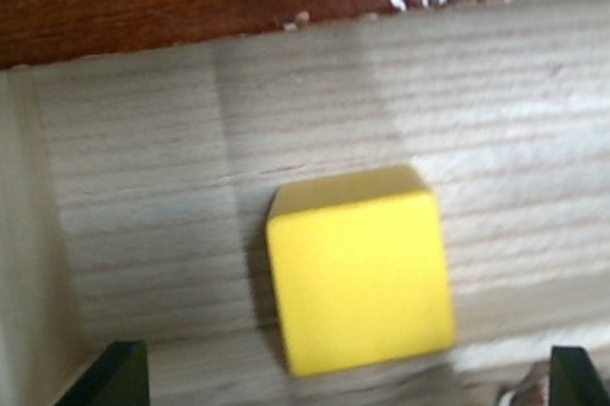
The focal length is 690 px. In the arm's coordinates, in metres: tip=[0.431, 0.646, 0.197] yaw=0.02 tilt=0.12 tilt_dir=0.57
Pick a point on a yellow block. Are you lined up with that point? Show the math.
Yellow block: pixel (358, 260)
Where the gripper would land: (349, 311)
Gap right in the image ≈ 0.003 m
Gap up in the image ≈ 0.015 m
Image right, in the arm's axes = (cos(yaw), sin(yaw)) = (cos(0.02), sin(0.02)) = (1.000, 0.020)
Image up, in the arm's axes = (-sin(yaw), cos(yaw)) = (-0.020, 1.000)
Move = gap right × image right + gap up × image up = 0.003 × (1.000, 0.020) + 0.015 × (-0.020, 1.000) = (0.003, 0.015) m
Goal = tip + move = (0.431, 0.646) + (0.003, 0.015) = (0.434, 0.661) m
Length of the move = √(0.003² + 0.015²) = 0.015 m
Lined up (within 0.02 m)? 0.015 < 0.02, so yes
